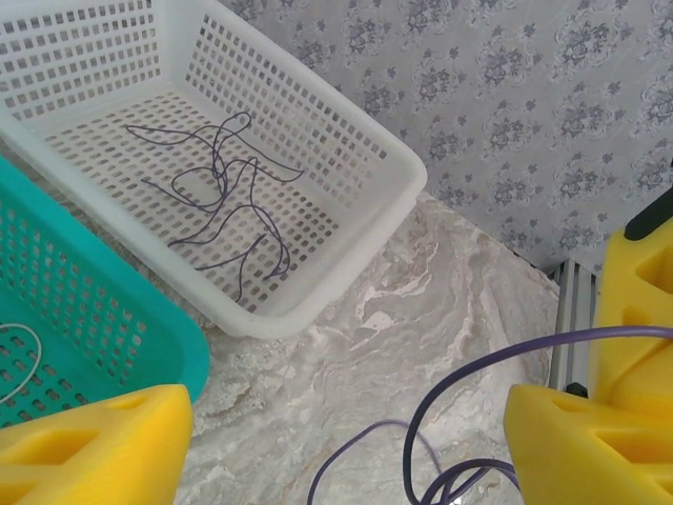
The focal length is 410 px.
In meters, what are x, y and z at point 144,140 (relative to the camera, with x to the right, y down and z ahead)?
(-0.201, -0.115, 0.419)

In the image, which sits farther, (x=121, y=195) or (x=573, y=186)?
(x=573, y=186)

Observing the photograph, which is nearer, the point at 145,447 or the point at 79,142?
the point at 145,447

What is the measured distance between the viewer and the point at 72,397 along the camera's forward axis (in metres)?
0.275

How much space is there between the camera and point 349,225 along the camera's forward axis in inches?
17.87

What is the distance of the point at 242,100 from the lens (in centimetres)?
45.8

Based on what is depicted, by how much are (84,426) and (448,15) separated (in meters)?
0.549

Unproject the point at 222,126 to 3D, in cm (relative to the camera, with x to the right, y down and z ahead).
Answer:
(-13.7, -14.5, 47.3)

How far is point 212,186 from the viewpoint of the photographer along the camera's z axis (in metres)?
0.419

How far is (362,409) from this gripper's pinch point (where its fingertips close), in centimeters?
27.9

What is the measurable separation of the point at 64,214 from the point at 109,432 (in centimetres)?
21.6

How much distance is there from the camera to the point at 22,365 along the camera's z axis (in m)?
0.277

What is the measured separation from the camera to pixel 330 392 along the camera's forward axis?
351mm

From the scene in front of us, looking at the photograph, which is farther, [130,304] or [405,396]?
[405,396]

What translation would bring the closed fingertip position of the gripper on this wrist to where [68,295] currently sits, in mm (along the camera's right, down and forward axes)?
(-173, -9, 164)

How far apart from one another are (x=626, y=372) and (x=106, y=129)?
46.2 centimetres

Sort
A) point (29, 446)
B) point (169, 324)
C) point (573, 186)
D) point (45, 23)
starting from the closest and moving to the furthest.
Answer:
point (29, 446), point (169, 324), point (45, 23), point (573, 186)

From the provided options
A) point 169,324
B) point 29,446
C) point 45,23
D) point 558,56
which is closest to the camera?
point 29,446

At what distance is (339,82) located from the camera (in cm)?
60.0

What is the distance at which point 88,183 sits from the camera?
0.837 ft

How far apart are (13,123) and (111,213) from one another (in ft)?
0.297

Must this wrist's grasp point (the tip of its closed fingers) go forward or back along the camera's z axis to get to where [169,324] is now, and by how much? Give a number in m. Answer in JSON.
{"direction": "forward", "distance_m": 0.133}

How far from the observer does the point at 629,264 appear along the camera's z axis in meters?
0.088

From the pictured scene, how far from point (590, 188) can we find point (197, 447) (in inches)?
21.42

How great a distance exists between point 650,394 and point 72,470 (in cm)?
9.3

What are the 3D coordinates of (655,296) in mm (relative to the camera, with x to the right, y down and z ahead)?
(62, 8, 81)

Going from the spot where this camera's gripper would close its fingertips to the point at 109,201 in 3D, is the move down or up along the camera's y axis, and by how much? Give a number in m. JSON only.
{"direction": "up", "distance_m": 0.067}
